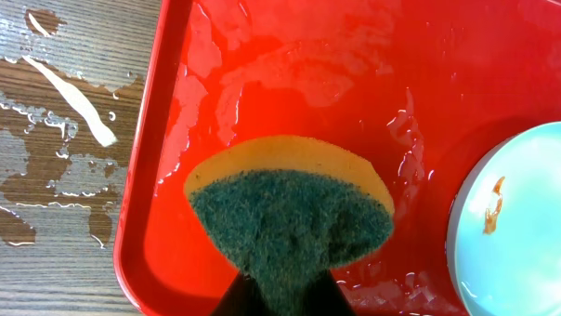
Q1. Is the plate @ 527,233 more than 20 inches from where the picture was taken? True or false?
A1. False.

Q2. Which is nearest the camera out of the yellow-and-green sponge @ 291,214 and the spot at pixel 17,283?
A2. The yellow-and-green sponge @ 291,214.

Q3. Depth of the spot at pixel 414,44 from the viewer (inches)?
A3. 8.7 inches.

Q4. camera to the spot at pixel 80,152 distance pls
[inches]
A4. 7.3 inches.

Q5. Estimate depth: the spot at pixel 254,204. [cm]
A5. 7.5 centimeters.

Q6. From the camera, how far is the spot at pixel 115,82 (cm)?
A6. 18.8 centimeters.

